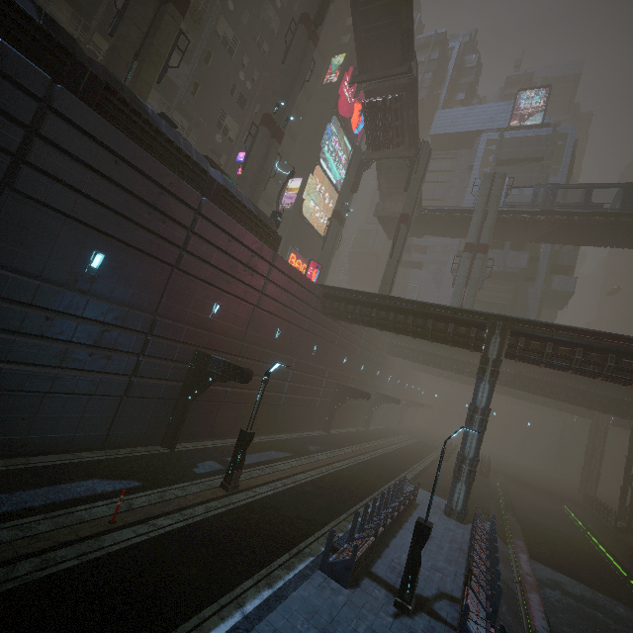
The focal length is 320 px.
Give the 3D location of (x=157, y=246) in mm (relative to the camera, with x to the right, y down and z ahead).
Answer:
(-6744, -2962, 13445)

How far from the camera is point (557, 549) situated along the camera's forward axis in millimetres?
22094

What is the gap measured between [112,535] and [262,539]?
4.52m

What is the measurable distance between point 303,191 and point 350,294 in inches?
742

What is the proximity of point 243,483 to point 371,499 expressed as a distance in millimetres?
7334

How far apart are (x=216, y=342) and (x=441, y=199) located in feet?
165

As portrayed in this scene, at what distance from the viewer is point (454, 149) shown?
55562 mm

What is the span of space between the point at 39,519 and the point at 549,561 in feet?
86.2

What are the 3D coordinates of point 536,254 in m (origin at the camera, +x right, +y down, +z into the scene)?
(29.20, -8.20, 42.00)

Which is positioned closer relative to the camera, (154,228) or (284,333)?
(154,228)

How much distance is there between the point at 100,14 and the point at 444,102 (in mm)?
72726

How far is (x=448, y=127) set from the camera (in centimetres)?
5550

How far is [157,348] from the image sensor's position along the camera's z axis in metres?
14.4

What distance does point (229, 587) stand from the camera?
8164 mm

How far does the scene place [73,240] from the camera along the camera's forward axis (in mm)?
11086

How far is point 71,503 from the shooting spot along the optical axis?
9.41 m

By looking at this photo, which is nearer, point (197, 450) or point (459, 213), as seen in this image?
point (197, 450)

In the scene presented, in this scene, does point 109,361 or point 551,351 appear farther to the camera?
point 551,351

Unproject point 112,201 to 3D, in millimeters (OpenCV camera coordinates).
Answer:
(-7527, -4246, 11664)

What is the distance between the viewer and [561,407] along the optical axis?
44.6 m

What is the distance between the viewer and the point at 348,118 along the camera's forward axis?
139 feet

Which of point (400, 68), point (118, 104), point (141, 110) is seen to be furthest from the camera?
point (400, 68)

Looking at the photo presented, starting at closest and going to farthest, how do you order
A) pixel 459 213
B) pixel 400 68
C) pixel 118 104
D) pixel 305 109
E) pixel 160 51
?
pixel 118 104, pixel 160 51, pixel 400 68, pixel 459 213, pixel 305 109
